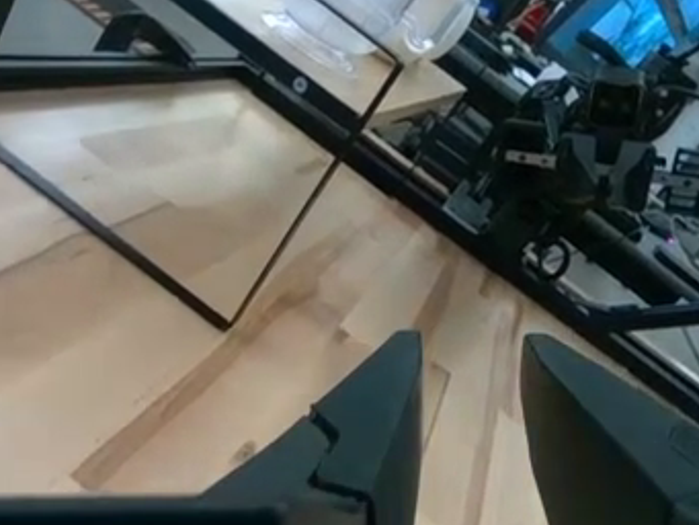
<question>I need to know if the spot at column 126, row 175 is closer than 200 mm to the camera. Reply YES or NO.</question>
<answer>NO</answer>
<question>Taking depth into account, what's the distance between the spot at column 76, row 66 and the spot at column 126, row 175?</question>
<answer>127 mm</answer>
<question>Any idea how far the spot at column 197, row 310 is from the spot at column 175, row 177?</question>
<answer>164 mm</answer>
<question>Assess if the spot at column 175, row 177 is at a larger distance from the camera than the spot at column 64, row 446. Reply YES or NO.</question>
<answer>YES</answer>
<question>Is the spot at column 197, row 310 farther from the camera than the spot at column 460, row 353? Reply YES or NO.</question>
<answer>NO</answer>
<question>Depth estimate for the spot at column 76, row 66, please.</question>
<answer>560 mm</answer>
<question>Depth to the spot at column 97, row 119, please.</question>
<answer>548 mm</answer>
